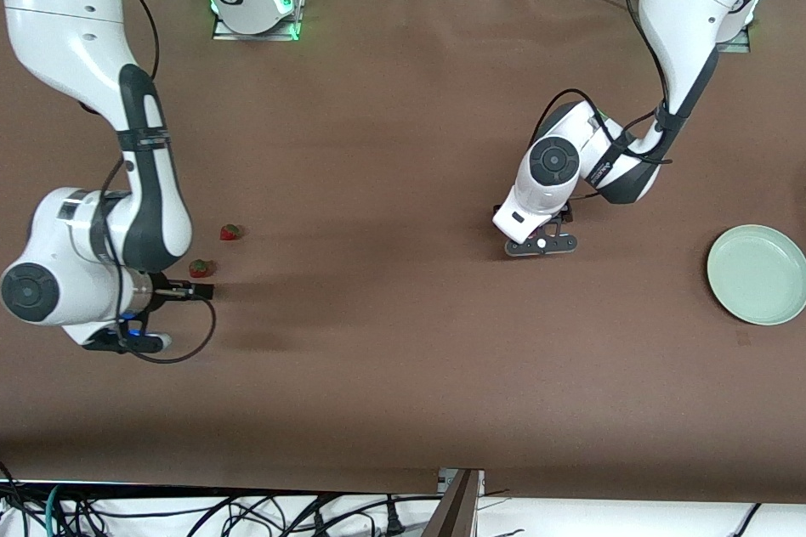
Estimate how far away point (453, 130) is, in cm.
118.5
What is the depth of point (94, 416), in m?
0.997
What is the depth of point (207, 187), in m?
1.141
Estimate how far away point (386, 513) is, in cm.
93.8
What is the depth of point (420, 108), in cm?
120.1
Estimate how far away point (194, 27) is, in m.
1.261
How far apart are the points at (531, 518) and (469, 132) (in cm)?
74.8
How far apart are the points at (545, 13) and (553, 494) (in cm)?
99.8
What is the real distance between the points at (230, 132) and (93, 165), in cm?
28.3
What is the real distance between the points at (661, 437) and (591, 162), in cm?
52.2
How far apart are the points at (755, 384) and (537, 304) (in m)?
0.420
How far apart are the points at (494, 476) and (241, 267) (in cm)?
61.8
